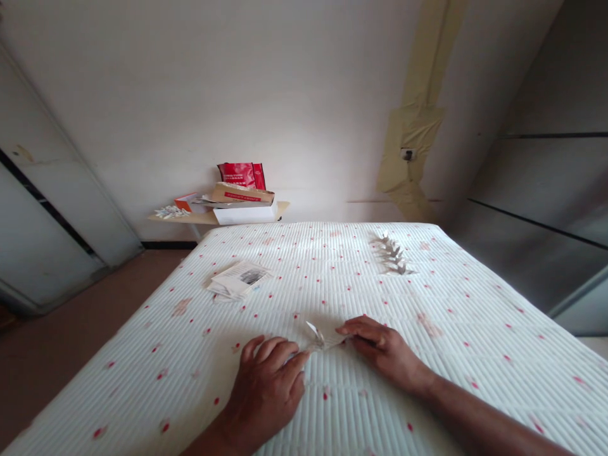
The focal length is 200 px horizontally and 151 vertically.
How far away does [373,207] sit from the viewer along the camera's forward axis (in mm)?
1436

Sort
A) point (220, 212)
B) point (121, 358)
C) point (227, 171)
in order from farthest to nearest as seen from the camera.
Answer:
point (227, 171)
point (220, 212)
point (121, 358)

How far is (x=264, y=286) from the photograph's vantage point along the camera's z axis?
47.8cm

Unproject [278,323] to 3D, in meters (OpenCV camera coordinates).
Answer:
(-0.051, 0.243, 0.387)

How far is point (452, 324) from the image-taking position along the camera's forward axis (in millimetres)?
373

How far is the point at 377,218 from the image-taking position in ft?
4.805

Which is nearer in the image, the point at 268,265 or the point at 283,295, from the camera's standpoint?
the point at 283,295

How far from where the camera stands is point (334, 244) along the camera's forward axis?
0.642m

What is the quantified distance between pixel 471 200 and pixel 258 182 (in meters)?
1.104

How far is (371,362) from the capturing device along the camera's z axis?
0.274m

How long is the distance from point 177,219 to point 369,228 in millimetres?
1042

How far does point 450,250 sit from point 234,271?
0.609m

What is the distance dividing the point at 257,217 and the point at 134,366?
2.451 feet

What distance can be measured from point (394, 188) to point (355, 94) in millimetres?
727

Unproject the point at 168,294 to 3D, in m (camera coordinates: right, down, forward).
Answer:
(-0.322, 0.208, 0.464)

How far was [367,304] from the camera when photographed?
0.422m

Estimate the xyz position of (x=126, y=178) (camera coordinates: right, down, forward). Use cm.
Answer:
(-129.5, -47.8, 139.4)

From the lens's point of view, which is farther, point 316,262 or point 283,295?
point 316,262

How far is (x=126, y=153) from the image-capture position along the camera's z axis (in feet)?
4.352

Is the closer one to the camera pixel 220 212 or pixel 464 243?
pixel 220 212

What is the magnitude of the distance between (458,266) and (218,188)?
3.181ft

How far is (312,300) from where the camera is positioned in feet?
1.427

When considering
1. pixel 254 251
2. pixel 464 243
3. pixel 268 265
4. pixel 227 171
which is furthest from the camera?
pixel 464 243
